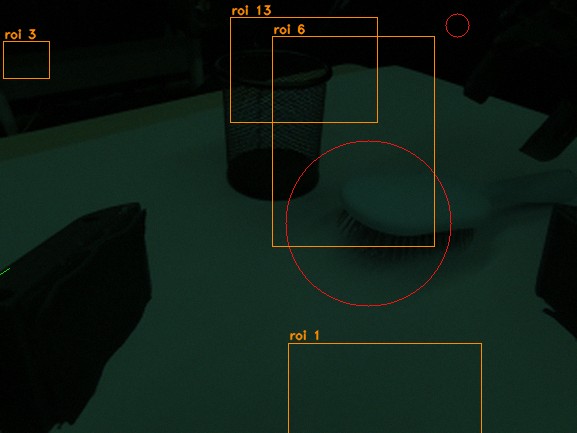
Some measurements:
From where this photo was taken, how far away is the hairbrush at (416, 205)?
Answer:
27.5 cm
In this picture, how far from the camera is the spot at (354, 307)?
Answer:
25.1 cm
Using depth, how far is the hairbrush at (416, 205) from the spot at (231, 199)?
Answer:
15.2 cm
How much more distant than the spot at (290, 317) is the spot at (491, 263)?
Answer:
4.3 cm
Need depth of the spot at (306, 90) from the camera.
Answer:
29.0 cm
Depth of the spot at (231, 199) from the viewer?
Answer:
34.0 cm
